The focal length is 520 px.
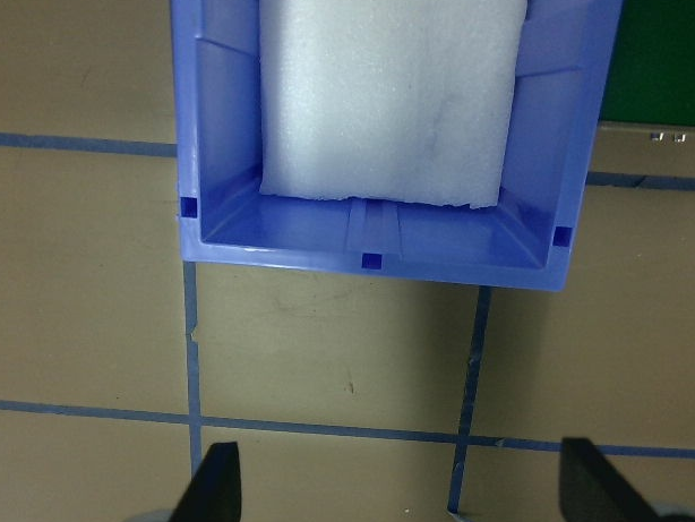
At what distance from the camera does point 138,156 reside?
0.40 metres

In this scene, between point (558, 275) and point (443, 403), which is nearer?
point (558, 275)

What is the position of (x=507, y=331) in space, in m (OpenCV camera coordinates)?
(0.132, 0.058, 0.429)

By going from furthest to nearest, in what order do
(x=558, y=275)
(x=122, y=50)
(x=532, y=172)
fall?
(x=122, y=50) > (x=532, y=172) > (x=558, y=275)

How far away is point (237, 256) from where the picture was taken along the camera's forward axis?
0.896ft

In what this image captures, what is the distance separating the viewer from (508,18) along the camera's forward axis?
1.084ft

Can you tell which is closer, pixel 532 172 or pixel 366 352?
pixel 532 172

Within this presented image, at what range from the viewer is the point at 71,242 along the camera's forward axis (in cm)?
42.2

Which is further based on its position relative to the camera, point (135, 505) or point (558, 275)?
point (135, 505)

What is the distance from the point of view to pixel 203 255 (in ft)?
0.90

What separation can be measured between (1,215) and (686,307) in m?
0.55

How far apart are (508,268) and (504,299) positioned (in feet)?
0.53

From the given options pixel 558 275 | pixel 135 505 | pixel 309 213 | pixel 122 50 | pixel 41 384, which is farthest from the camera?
pixel 135 505

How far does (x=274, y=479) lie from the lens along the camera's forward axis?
485 mm

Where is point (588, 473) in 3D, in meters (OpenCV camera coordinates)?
(0.058, 0.051, 0.125)

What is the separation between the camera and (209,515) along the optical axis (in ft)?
0.38

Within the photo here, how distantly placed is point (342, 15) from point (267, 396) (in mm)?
308

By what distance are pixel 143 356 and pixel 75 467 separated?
0.14 metres

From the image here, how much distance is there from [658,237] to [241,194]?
1.029 ft

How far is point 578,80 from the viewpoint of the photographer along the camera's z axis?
243 mm

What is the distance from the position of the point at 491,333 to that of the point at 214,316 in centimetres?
22.9

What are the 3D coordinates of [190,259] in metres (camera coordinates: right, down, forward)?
(-0.082, -0.001, 0.275)

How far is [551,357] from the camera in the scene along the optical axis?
1.424 feet
